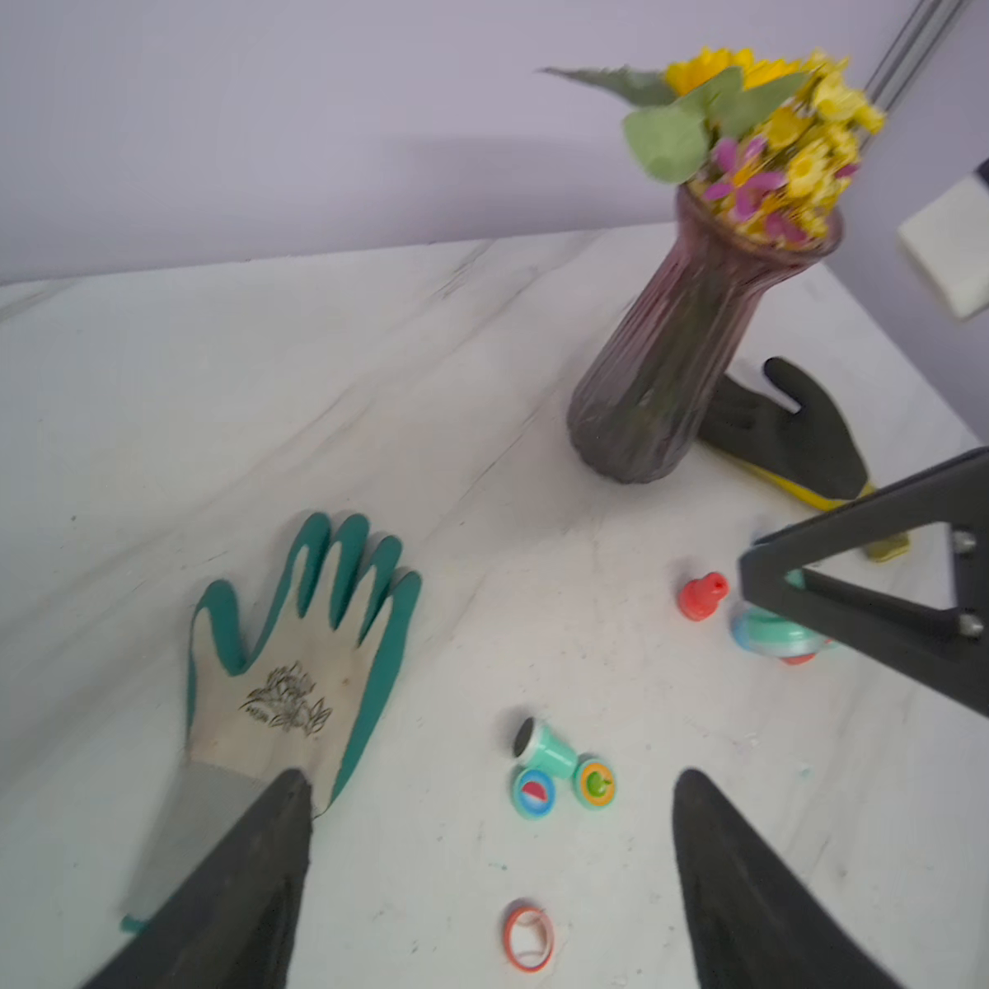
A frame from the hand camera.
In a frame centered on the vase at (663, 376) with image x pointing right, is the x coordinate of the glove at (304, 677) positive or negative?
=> negative
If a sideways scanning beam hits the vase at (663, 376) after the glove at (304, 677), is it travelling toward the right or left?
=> right
